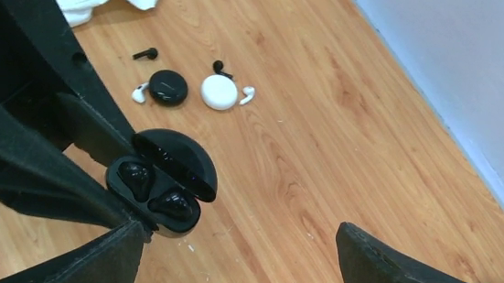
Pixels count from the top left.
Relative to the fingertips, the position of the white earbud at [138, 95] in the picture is higher.
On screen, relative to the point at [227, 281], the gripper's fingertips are higher.
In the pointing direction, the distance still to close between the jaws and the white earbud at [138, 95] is 279 millimeters.
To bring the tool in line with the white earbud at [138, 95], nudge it left.
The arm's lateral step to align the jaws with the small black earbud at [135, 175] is 47 millimeters to the left.
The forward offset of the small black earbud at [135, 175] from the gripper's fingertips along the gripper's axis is 24 millimeters.
